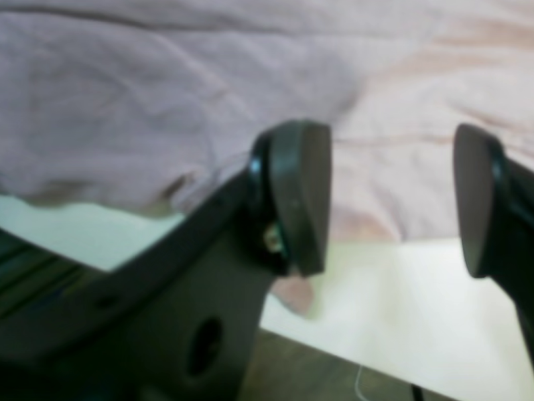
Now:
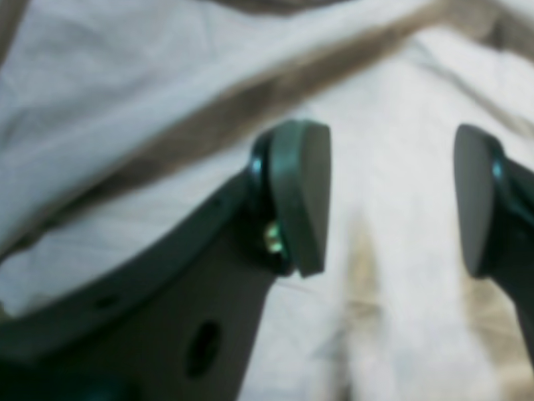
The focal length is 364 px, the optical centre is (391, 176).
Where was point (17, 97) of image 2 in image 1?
out of view
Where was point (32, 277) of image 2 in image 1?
out of view
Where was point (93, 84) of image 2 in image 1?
out of view
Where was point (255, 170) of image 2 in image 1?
on the gripper
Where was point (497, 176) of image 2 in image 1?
on the gripper
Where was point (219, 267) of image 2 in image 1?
on the gripper
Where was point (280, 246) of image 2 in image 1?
on the gripper
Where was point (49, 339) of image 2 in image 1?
on the gripper
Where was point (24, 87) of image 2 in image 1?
out of view
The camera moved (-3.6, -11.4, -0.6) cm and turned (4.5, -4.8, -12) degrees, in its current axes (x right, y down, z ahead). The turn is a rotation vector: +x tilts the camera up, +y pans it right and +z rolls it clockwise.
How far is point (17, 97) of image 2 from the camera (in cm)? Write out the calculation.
Same point in image 1: out of view, so can't triangulate
Depth: about 16.4 cm
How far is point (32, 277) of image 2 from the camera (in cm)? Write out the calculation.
Same point in image 1: out of view, so can't triangulate
Depth: about 17.5 cm
